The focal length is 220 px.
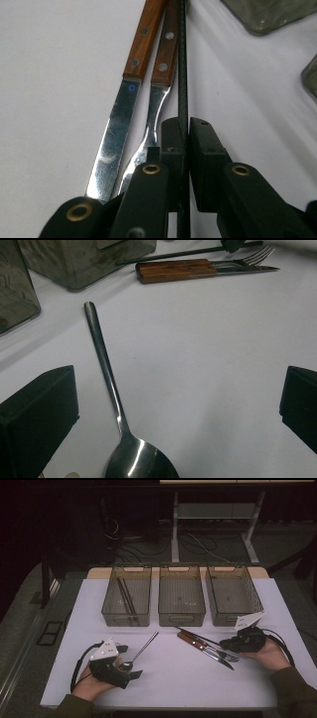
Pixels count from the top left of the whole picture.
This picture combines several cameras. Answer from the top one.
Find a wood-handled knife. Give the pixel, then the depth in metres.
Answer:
[121, 123], 0.128 metres

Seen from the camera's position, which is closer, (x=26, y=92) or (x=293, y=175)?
(x=293, y=175)

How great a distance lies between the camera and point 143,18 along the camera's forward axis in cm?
15.7

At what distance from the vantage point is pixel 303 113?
12.1cm

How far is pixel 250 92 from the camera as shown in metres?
0.131

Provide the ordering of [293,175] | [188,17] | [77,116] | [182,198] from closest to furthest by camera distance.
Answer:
[182,198], [293,175], [77,116], [188,17]

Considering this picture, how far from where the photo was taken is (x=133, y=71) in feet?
0.448

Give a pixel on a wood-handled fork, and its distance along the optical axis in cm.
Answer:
(159,106), 12.9 cm

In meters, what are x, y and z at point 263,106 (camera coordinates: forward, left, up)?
(0.126, -0.062, 0.007)

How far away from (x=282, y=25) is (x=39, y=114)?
0.575 ft

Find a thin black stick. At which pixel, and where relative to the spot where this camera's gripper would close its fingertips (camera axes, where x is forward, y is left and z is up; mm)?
(181, 60), offset (7, -2, 39)

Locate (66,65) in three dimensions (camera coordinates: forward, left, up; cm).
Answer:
(15.7, 6.7, 3.9)

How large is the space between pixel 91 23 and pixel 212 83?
0.111 meters

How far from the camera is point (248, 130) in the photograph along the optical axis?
121 mm

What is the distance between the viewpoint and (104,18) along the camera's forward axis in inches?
6.88

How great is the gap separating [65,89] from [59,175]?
0.058m

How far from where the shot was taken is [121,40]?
16.2cm

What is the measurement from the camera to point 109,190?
11.2 cm

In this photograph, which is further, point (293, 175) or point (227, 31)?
point (227, 31)

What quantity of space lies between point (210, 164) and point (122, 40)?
12.4cm
